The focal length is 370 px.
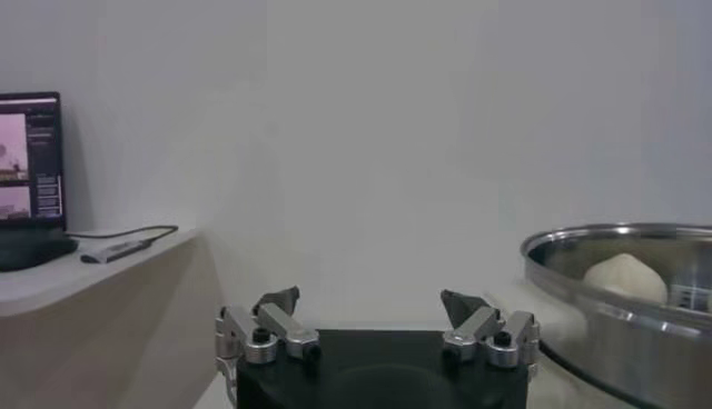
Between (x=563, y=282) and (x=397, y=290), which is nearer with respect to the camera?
(x=563, y=282)

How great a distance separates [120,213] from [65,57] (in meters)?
0.298

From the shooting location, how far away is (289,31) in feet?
2.056

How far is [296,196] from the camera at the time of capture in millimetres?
663

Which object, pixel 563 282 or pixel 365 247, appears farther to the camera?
pixel 365 247

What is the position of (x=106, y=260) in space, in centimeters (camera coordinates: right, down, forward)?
(-31.1, 6.7, 44.8)

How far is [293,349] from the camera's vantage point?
0.488 ft

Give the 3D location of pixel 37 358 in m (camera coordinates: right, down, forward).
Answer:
(-0.649, 0.308, 0.734)

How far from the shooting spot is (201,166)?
66.5 cm

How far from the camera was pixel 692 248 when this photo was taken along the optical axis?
0.400m

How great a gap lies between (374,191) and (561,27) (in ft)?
1.362

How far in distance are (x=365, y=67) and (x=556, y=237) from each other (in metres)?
0.407

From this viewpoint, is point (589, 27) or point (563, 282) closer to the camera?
point (563, 282)

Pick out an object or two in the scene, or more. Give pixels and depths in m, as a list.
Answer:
- steamer (606, 317): 0.246 m

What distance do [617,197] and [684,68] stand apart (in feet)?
0.760

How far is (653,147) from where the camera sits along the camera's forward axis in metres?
0.618

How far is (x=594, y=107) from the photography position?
618 mm

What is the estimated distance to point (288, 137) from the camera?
65.1 centimetres
